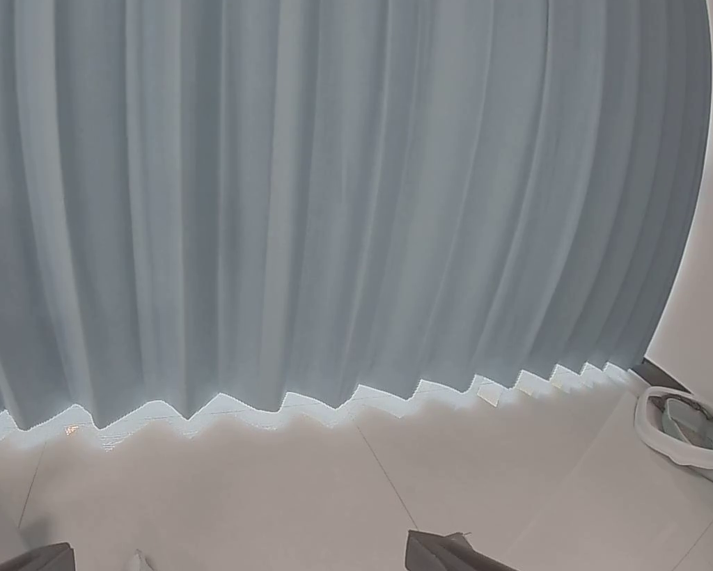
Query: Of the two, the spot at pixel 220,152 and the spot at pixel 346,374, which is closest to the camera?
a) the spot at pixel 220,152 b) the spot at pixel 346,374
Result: a
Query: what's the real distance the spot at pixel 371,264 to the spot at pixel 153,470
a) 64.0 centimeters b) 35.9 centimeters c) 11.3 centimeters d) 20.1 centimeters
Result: a
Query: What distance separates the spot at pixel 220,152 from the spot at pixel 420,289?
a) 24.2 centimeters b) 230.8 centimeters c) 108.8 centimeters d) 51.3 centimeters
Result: d
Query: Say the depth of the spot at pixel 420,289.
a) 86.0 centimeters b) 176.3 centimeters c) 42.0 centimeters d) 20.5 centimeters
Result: a
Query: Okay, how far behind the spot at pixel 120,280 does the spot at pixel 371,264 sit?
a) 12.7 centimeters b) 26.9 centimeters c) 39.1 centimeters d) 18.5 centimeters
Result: d
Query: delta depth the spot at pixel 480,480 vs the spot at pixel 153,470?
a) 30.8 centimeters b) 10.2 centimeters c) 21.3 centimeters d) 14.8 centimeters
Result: d
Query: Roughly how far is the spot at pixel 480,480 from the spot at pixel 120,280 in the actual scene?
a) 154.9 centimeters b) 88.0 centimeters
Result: b
